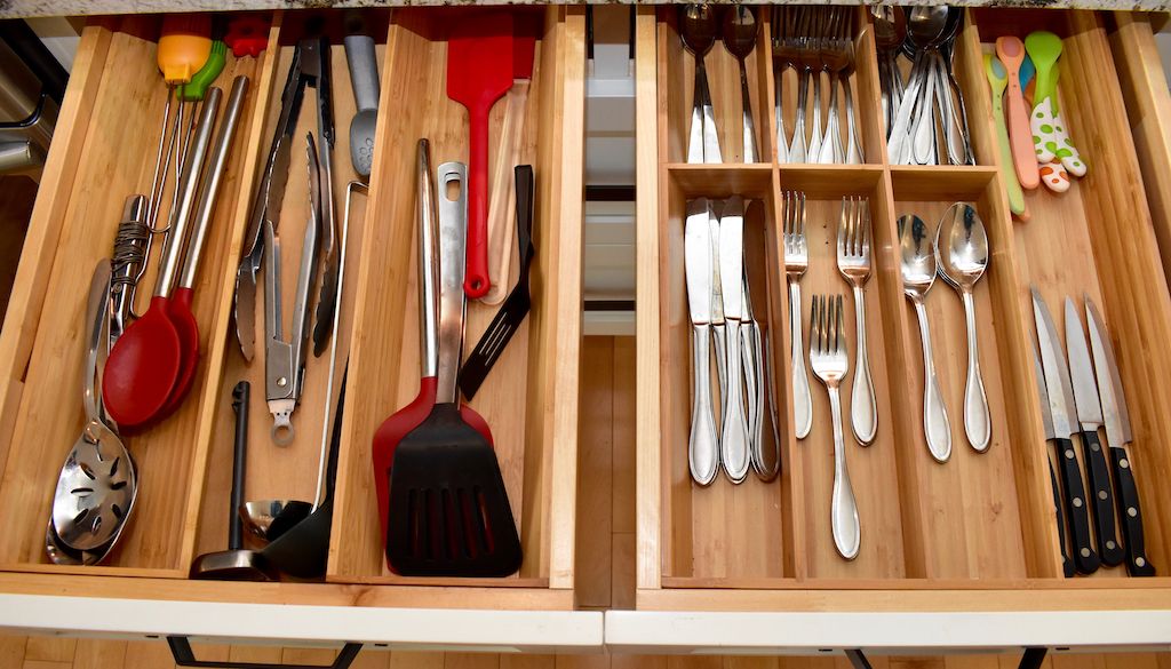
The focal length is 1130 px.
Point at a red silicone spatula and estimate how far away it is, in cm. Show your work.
Pixel: (425, 350)
Endpoints: (383, 543), (425, 140)
Apparent size = √((425 − 383)² + (543 − 140)²) = 405 px
Actual size ≈ 31.2 cm
Depth = focal length × actual size / apparent size = 1130 × 31.2 / 405 = 87.1 cm
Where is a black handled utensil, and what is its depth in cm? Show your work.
Pixel: (449, 447)
Endpoints: (449, 162), (449, 574)
Apparent size = 574 − 162 = 412 px
Actual size ≈ 29.1 cm
Depth = focal length × actual size / apparent size = 1130 × 29.1 / 412 = 79.8 cm
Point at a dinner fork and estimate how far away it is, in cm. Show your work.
Pixel: (833, 377)
Endpoints: (823, 295), (849, 558)
Apparent size = √((849 − 823)² + (558 − 295)²) = 264 px
Actual size ≈ 21.2 cm
Depth = focal length × actual size / apparent size = 1130 × 21.2 / 264 = 90.7 cm
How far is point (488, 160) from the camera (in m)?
0.967
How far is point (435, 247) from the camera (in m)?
0.911
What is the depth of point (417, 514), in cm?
78.8
